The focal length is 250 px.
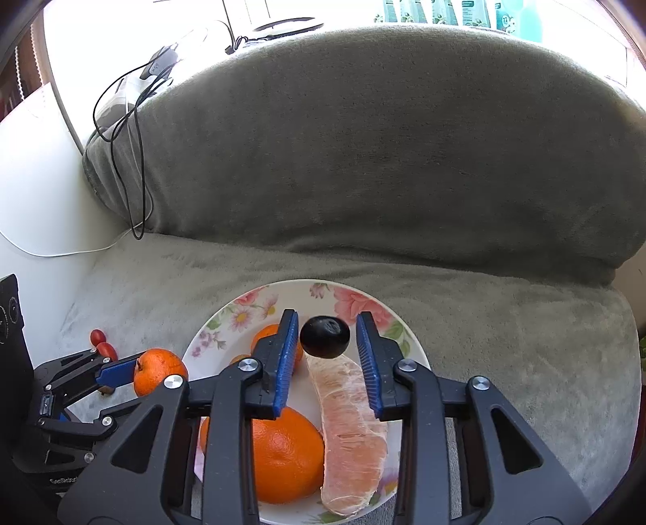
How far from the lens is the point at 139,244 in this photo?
0.335m

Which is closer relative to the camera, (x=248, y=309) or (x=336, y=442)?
(x=336, y=442)

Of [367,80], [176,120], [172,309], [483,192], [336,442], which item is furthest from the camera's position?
[172,309]

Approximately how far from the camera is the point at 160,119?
7.41 inches

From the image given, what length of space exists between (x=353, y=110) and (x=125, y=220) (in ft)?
1.631

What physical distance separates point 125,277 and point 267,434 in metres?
0.342

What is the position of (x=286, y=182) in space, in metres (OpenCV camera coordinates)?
(-0.034, -0.065, 0.216)

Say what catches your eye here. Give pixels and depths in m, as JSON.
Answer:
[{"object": "peeled citrus segment", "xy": [349, 420], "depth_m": 0.115}, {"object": "plate", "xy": [226, 323], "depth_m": 0.183}, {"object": "dark round fruit", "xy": [325, 337], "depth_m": 0.108}, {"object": "padded backrest", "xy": [384, 162], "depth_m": 0.172}]

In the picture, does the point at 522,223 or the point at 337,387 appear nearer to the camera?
the point at 337,387

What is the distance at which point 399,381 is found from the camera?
2.87 inches

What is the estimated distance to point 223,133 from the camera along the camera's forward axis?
189 millimetres

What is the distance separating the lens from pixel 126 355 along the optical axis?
20.3 centimetres

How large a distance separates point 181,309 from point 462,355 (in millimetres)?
268

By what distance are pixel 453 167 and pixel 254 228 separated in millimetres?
218

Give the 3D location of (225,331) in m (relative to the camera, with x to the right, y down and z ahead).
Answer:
(-0.078, 0.061, 0.181)

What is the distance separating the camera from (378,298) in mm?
200

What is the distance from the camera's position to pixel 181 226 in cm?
33.5

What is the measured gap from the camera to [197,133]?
7.67 inches
